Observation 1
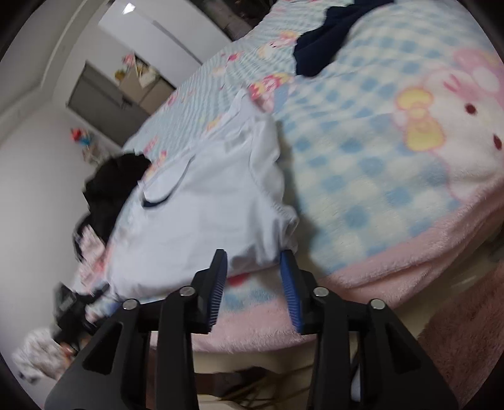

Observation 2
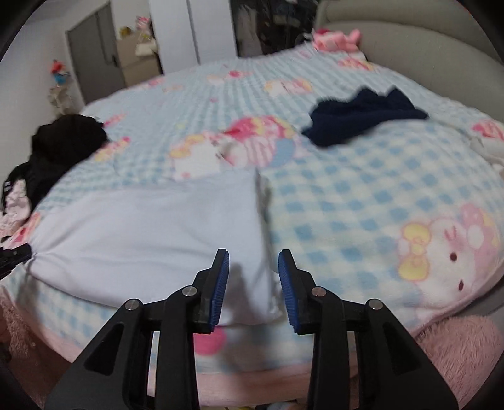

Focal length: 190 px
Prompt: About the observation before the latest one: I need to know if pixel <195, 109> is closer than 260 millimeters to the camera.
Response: no

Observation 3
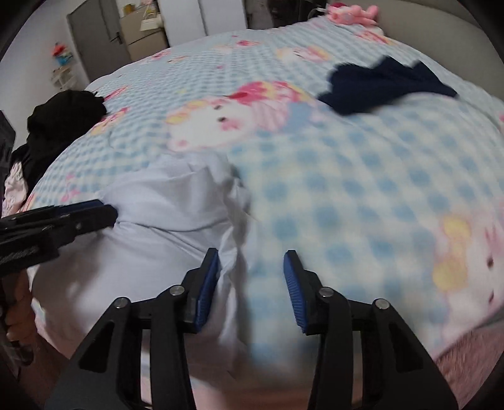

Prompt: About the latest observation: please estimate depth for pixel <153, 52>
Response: 1432 millimeters

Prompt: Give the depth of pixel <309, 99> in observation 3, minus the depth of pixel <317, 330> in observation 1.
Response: 178 millimeters

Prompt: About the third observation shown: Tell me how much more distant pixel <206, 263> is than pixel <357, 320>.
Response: 35 millimeters

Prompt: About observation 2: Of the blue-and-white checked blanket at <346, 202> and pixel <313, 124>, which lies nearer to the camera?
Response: the blue-and-white checked blanket at <346, 202>

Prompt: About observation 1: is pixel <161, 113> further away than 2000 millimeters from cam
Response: no

